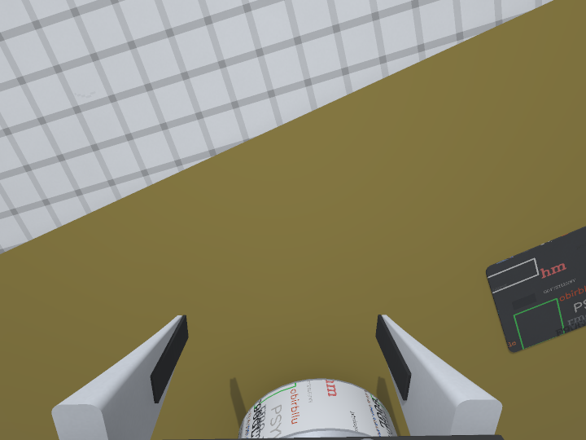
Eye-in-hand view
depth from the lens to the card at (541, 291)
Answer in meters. About 0.141 m
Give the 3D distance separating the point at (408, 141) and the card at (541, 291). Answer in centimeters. About 10.1 cm
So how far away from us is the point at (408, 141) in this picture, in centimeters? About 12.0 cm
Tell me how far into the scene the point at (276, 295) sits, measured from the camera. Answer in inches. About 5.5 in
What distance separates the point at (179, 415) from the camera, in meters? About 0.158 m
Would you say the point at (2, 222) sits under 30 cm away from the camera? Yep
